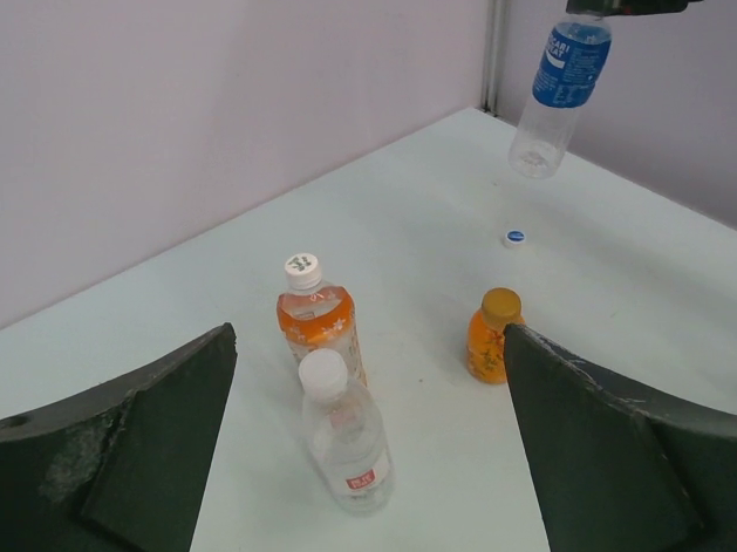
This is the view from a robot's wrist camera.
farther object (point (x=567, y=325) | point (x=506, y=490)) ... point (x=567, y=325)
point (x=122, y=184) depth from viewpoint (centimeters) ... 67
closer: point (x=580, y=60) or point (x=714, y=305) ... point (x=580, y=60)
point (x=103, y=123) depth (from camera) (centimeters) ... 61
